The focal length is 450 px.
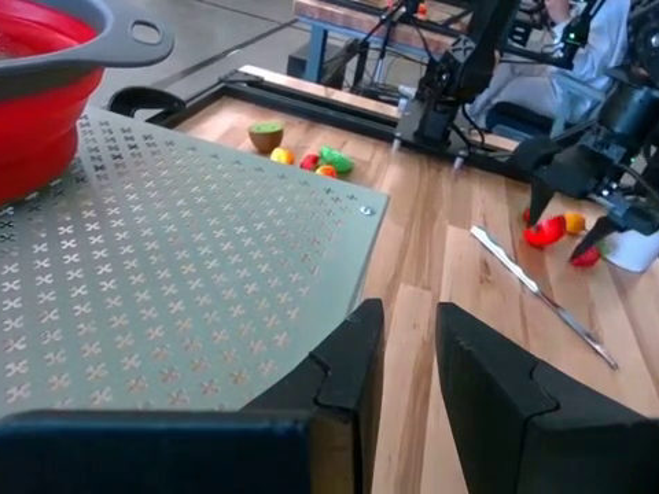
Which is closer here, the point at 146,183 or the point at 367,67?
the point at 146,183

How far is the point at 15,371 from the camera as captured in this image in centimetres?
16.2

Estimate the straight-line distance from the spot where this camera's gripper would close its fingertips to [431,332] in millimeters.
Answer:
326

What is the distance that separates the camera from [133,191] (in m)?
0.259

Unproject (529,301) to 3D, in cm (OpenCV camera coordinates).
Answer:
(22.4, 6.1, 47.8)

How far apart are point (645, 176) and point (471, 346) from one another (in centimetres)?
77.3

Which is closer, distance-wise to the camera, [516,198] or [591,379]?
[591,379]

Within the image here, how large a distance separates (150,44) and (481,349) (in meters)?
0.218

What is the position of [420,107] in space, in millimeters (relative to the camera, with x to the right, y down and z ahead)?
(168, -255, 801)

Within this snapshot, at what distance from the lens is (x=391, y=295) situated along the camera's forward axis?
0.451 meters

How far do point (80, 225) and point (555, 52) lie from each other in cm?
200.8

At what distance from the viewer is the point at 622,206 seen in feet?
1.532

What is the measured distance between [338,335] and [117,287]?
149 mm

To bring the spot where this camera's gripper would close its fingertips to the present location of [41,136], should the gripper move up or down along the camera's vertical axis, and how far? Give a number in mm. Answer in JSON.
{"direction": "up", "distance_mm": 70}

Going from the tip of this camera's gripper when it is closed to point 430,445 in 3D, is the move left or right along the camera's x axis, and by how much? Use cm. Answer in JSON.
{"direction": "right", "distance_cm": 5.7}

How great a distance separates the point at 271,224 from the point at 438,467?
0.702 feet

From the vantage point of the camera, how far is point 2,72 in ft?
0.547

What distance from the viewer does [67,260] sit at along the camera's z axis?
208 millimetres

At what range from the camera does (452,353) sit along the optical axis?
88 mm

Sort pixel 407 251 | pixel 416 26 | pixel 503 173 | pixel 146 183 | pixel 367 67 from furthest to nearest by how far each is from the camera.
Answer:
pixel 367 67, pixel 416 26, pixel 503 173, pixel 407 251, pixel 146 183

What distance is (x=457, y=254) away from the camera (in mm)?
527

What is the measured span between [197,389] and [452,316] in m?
0.111

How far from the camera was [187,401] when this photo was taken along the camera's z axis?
16.2 centimetres

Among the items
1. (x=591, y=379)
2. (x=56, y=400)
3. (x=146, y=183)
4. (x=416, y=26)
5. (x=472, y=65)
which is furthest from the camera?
(x=416, y=26)

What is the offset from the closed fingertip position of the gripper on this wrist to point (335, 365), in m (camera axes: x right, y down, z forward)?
(-0.019, -0.001, -0.037)

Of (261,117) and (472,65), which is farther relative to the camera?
(261,117)

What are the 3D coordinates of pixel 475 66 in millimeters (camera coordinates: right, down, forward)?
(215, -265, 635)
